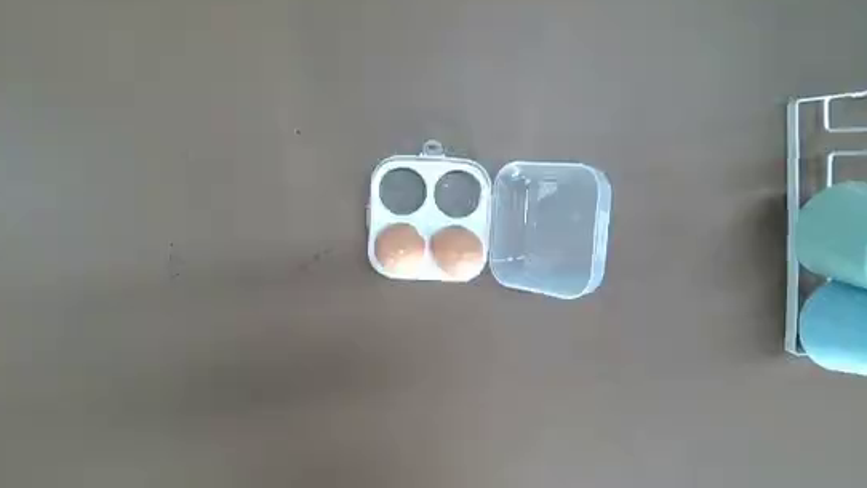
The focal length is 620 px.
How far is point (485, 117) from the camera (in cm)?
53.4
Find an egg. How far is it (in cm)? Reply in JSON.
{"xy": [456, 247], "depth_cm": 51.0}
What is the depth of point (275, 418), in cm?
57.4
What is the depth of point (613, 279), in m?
0.552
